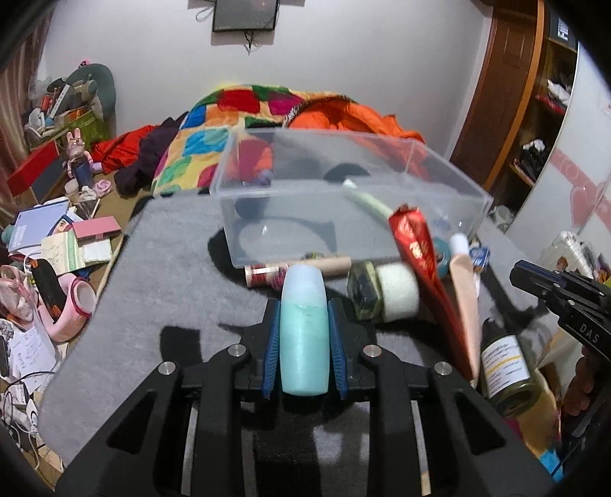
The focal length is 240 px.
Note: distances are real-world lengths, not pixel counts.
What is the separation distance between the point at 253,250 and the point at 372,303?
0.10 m

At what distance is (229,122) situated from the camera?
61.9 centimetres

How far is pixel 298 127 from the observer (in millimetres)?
492

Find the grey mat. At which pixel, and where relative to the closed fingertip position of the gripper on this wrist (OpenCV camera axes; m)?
(160,275), offset (-0.122, -0.010, 0.040)

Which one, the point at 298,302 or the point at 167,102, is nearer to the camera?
the point at 298,302

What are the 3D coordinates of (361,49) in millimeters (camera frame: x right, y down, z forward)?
(413, -1458, 1244)

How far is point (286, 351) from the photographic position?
96 mm

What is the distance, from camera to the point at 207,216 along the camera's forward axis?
232 millimetres

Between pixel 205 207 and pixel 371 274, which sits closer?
pixel 371 274

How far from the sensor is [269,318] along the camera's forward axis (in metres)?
0.10

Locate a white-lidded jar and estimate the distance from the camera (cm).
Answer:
[397, 293], 14.1 cm

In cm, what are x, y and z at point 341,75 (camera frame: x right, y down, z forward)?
(26.6, -128.0, 140.4)

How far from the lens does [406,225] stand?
15.6 centimetres

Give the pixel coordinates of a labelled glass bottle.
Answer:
[504, 371]

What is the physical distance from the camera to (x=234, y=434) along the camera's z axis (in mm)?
45

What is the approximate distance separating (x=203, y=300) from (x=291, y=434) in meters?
0.11

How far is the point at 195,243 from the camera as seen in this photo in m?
0.20

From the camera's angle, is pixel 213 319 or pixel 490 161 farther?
pixel 490 161

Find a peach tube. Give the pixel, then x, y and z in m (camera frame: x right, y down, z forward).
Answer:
(464,298), at (0.118, 0.039, 0.142)

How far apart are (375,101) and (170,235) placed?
1972 mm

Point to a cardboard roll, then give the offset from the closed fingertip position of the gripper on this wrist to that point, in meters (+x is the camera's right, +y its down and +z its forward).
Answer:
(336, 264), offset (0.025, -0.021, 0.054)

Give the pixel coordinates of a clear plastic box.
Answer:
(439, 184)

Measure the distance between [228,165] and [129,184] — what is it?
69.5 cm
